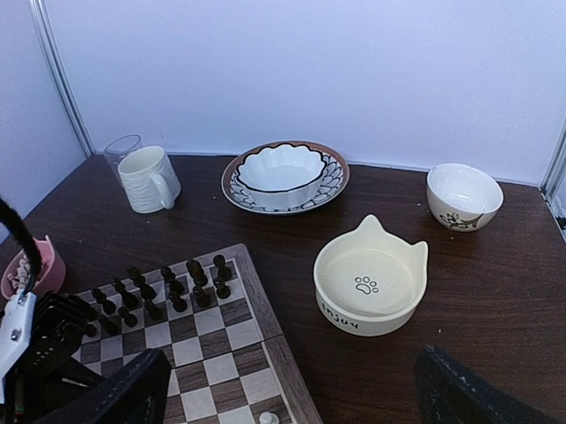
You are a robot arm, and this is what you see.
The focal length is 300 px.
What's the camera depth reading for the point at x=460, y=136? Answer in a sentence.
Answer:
It's about 48.1cm away.
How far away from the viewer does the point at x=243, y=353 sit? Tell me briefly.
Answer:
About 26.9cm.
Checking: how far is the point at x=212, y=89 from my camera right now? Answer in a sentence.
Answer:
I'd say 55.9cm.
